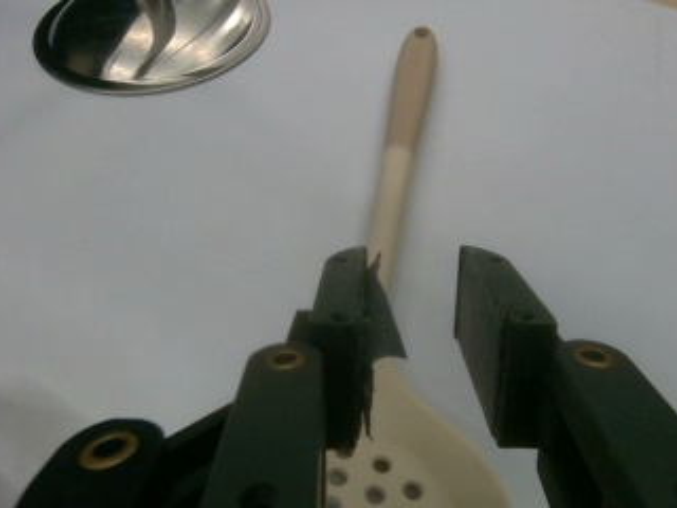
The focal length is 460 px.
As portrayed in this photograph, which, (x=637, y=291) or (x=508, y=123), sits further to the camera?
(x=508, y=123)

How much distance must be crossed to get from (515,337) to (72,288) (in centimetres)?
19.8

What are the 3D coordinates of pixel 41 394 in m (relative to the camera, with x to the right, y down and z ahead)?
(-0.113, 0.054, 0.182)

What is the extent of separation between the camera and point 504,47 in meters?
0.299

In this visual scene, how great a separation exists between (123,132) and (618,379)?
26.9cm

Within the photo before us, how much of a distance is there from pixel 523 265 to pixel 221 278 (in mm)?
137

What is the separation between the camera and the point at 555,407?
6.6cm

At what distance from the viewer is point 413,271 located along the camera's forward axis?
0.205 metres

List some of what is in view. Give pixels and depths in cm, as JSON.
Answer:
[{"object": "beige perforated skimmer spoon", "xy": [396, 191], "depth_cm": 21.3}]

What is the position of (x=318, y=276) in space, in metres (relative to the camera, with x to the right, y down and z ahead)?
(-0.008, 0.010, 0.205)

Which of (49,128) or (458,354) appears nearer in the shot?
(458,354)

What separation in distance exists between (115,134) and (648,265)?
0.282 meters

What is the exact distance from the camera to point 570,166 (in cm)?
23.8

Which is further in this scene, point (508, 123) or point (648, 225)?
point (508, 123)

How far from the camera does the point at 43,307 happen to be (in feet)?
0.668

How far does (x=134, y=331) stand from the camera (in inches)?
7.69

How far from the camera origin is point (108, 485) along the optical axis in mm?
54

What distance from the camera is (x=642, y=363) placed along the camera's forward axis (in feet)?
0.582
